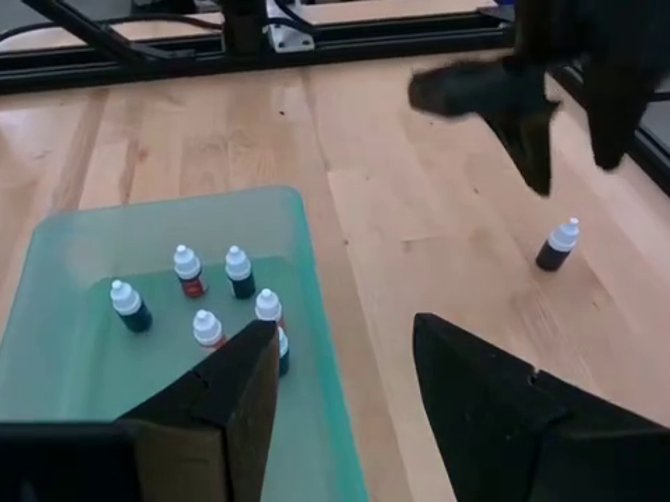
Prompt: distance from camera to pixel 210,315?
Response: 11.3 in

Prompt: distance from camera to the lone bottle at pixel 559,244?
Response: 13.7 in

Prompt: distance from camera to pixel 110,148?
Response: 18.0 in

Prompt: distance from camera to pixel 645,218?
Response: 16.1 in

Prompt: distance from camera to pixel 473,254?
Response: 14.8 in

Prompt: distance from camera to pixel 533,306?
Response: 13.6 in

